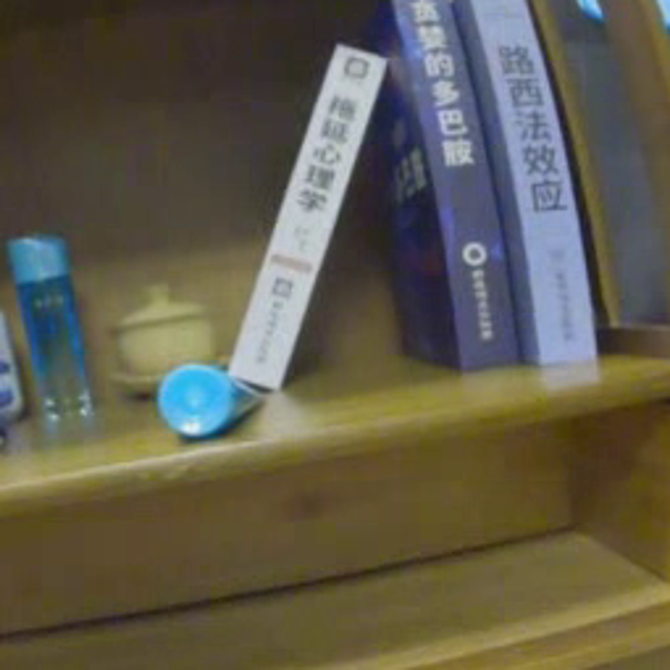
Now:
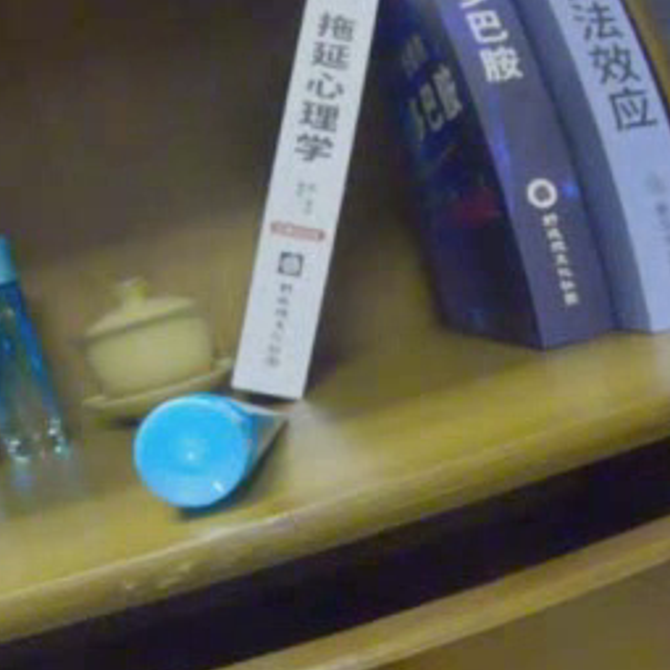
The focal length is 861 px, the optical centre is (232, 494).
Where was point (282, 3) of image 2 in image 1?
[308, 77]
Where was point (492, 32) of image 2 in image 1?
[456, 127]
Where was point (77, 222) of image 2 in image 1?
[121, 232]
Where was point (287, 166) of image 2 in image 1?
[290, 213]
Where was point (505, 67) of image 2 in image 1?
[461, 154]
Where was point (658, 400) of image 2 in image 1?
[507, 399]
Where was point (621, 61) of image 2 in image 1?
[546, 158]
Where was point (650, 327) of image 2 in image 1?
[539, 361]
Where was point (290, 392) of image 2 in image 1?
[270, 384]
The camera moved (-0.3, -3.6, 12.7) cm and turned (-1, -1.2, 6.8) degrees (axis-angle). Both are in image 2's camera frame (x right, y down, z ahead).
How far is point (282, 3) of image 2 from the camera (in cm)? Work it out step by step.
Match in image 1: (308, 77)
Lens distortion: too large to triangulate
Depth by eye ≈ 49.9 cm
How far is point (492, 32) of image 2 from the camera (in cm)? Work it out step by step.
Match in image 1: (456, 127)
Lens distortion: too large to triangulate
Depth by eye ≈ 30.0 cm
